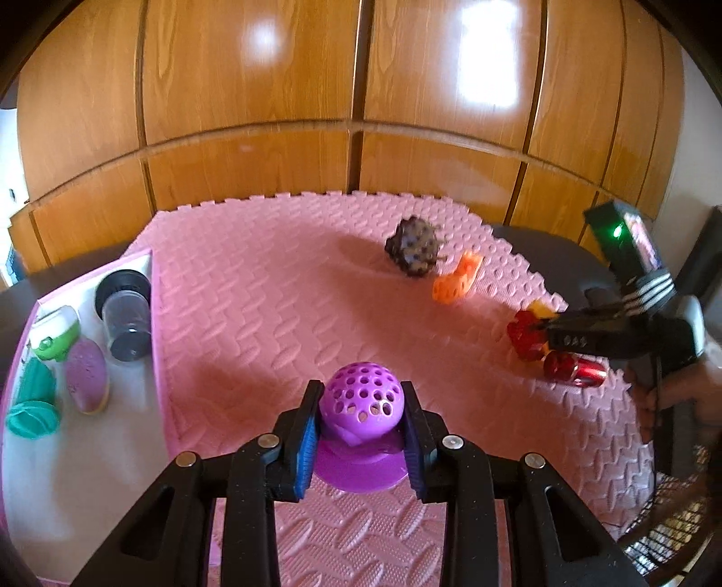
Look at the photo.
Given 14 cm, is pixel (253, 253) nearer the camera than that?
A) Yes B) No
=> B
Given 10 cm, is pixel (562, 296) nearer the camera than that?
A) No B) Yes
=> A
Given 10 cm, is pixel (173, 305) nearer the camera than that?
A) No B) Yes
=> A
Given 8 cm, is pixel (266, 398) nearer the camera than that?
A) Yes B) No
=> B
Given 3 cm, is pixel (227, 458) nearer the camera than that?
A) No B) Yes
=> A
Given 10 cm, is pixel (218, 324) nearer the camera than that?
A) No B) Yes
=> A
